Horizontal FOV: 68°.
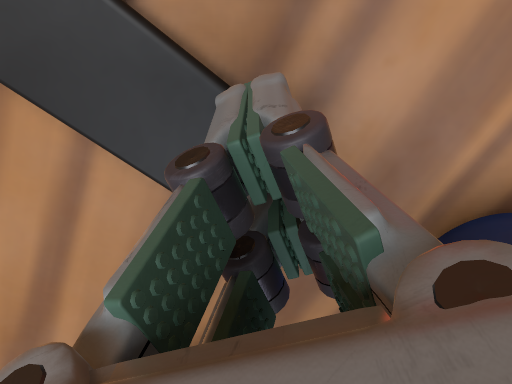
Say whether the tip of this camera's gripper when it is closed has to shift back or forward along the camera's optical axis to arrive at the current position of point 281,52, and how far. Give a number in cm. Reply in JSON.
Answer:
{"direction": "forward", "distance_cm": 2.6}

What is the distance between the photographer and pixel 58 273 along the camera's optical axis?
8.85 inches

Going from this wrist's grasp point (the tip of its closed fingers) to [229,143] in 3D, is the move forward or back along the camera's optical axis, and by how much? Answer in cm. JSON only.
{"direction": "back", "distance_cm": 3.7}

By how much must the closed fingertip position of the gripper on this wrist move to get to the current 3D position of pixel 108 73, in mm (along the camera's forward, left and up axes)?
(23, 65, 38)

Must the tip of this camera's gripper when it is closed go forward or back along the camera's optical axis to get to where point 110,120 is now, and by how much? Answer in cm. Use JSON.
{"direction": "forward", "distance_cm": 3.4}

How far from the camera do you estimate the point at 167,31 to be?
15.0 centimetres

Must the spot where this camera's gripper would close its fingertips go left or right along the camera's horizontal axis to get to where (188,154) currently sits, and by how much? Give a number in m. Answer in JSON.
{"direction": "left", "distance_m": 0.022}

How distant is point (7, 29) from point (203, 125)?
0.081 metres

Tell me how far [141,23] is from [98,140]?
5.5 cm

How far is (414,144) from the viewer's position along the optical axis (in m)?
0.176

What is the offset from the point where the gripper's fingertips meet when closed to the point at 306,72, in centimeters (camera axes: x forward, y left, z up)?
(3.0, -1.5, 4.1)

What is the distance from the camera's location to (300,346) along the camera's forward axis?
3.7cm

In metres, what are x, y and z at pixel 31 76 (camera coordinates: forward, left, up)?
(0.153, 0.091, 0.047)

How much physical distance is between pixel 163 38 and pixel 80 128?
5.5cm

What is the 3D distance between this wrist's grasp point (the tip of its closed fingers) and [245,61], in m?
0.053

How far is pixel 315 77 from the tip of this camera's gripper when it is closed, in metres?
0.053

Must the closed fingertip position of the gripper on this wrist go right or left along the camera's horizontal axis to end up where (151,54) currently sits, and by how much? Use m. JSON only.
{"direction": "left", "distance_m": 0.047}

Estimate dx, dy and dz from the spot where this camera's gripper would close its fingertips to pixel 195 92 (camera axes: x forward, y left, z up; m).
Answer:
(0.027, 0.031, 0.032)

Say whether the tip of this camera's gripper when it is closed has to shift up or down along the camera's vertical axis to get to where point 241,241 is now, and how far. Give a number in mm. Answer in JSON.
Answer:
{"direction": "down", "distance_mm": 24}

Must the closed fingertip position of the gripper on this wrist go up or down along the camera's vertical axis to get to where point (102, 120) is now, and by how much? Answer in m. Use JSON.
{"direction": "up", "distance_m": 0.021}
